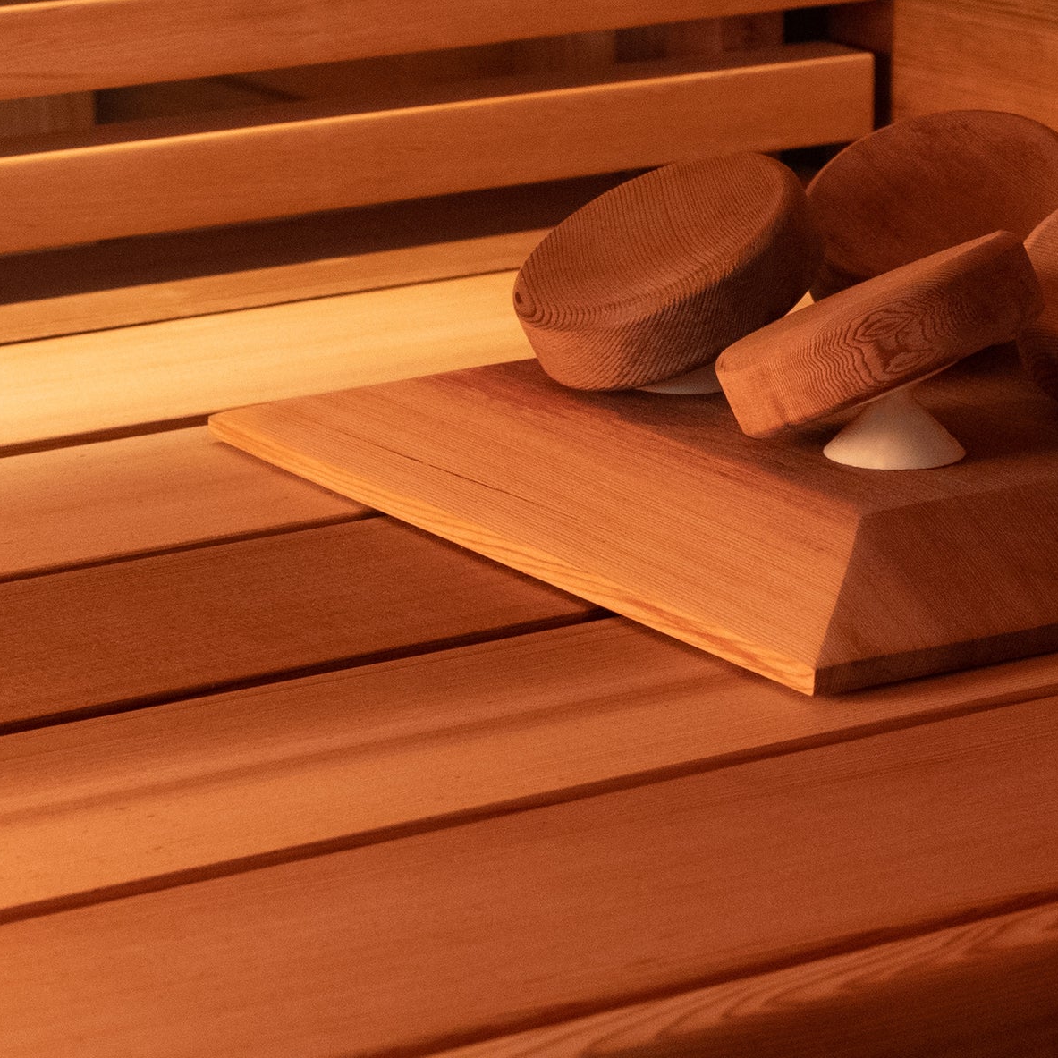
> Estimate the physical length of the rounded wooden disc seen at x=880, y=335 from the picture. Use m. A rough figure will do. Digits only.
0.10
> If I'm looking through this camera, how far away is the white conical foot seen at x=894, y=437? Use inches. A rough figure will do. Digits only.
53
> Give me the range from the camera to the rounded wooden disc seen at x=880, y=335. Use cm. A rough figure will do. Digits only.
128
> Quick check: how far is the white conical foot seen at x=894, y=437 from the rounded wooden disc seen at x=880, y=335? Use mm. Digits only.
70
